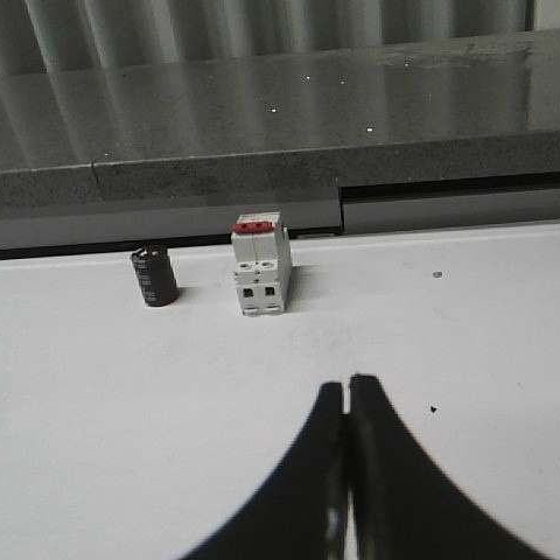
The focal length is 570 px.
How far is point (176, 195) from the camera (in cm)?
55.2
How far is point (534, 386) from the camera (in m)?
0.370
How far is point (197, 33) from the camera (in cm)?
103.5
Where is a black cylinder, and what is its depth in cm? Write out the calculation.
Location: (152, 263)
Endpoints: (146, 247), (164, 304)
Span in the image = sqrt((164 - 146)^2 + (304 - 247)^2) = 60 px
True span ≈ 5.1 cm
Depth = focal length * true span / span in the image = 570 * 5.1 / 60 = 48.5 cm
